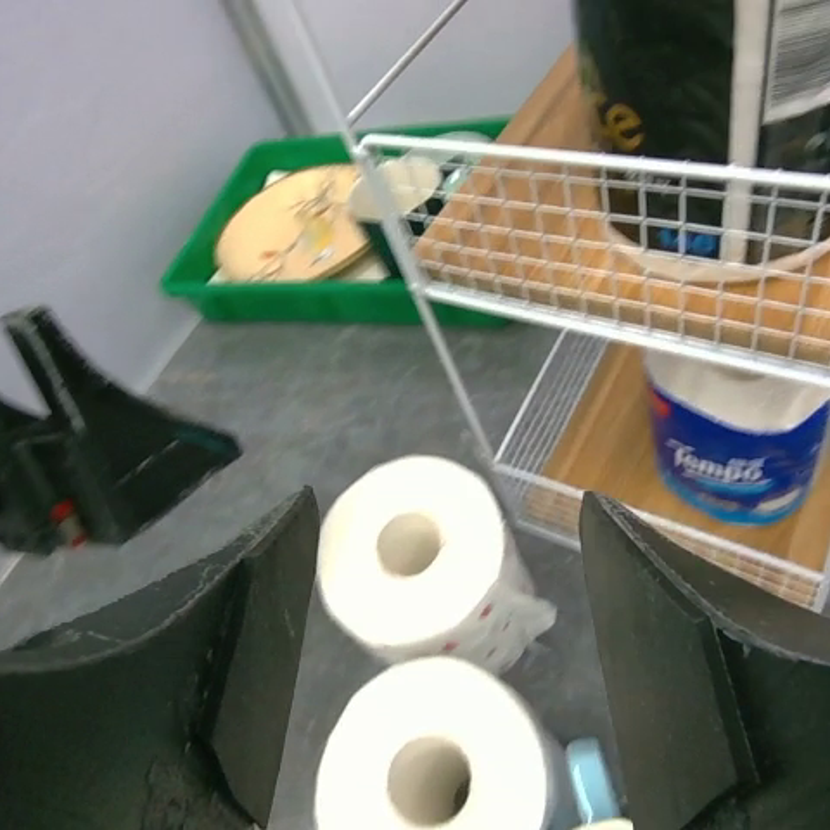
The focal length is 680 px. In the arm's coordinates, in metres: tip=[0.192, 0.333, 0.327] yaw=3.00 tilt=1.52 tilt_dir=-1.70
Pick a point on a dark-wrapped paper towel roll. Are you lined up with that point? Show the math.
Dark-wrapped paper towel roll: at (773, 85)
Spot straight below the gripper: (586, 732)
Gap right in the image ≈ 0.098 m
Gap up in the image ≈ 0.108 m
Image right, in the arm's axes = (cos(yaw), sin(yaw)) = (cos(3.00), sin(3.00)) = (-0.990, 0.141)
Image up, in the arm's axes = (-sin(yaw), cos(yaw)) = (-0.141, -0.990)
Move = gap right * image right + gap up * image up = 0.098 * (-0.990, 0.141) + 0.108 * (-0.141, -0.990) = (-0.112, -0.093) m
New position = tip + move = (0.192, 0.333) + (-0.112, -0.093) = (0.080, 0.240) m
Length of the move = sqrt((-0.112)^2 + (-0.093)^2) = 0.146 m
Lined up (within 0.02 m)? 0.146 >= 0.02, so no
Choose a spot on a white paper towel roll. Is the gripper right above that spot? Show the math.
White paper towel roll: at (422, 578)
Spot straight below the gripper: (586, 732)
Gap right in the image ≈ -0.074 m
Gap up in the image ≈ 0.076 m
Image right, in the arm's axes = (cos(yaw), sin(yaw)) = (cos(3.00), sin(3.00)) = (-0.990, 0.141)
Image up, in the arm's axes = (-sin(yaw), cos(yaw)) = (-0.141, -0.990)
Move = gap right * image right + gap up * image up = -0.074 * (-0.990, 0.141) + 0.076 * (-0.141, -0.990) = (0.063, -0.086) m
New position = tip + move = (0.192, 0.333) + (0.063, -0.086) = (0.255, 0.247) m
Length of the move = sqrt(0.063^2 + (-0.086)^2) = 0.107 m
Lined up (within 0.02 m)? 0.107 >= 0.02, so no
